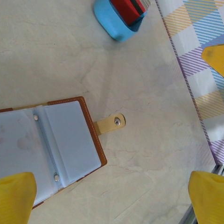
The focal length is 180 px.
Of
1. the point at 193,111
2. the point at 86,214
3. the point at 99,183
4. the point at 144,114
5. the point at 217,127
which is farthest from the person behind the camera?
the point at 217,127

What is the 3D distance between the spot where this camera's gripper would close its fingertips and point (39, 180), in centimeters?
12.2

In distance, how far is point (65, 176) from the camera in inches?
8.11

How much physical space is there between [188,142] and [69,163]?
1.299 ft

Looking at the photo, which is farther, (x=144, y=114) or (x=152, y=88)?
(x=152, y=88)

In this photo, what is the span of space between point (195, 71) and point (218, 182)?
2.323ft

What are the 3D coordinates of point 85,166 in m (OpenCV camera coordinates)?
(-0.033, 0.069, 0.231)

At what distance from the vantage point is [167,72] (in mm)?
558

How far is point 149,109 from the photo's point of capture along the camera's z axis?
0.41 m

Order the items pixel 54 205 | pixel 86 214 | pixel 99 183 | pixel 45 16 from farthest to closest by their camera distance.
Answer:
pixel 45 16 → pixel 99 183 → pixel 86 214 → pixel 54 205

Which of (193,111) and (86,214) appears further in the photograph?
(193,111)

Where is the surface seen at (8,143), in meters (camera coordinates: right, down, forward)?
(-0.099, 0.031, 0.173)

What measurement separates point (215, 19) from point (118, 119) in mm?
620

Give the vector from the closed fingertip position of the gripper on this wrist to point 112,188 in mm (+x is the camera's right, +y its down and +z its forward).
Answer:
(0, 75, 170)

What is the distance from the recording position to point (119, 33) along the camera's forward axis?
1.211 feet

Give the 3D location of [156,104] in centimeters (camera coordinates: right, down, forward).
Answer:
(10.9, -1.9, 44.4)

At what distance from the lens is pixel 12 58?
21.4 cm

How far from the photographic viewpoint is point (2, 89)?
19.5 cm

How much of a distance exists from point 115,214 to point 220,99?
1.941 ft

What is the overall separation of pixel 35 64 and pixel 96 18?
0.646 feet

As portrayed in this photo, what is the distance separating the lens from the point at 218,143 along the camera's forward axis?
0.68m

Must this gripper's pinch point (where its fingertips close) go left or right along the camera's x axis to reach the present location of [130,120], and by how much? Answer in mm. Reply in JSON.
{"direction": "right", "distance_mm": 35}

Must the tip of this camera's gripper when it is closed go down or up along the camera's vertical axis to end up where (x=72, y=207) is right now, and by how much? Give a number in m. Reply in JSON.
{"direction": "down", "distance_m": 0.075}

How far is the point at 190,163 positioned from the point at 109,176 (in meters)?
0.30

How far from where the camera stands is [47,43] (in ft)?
0.85

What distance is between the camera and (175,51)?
2.431 ft

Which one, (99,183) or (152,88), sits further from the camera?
(152,88)
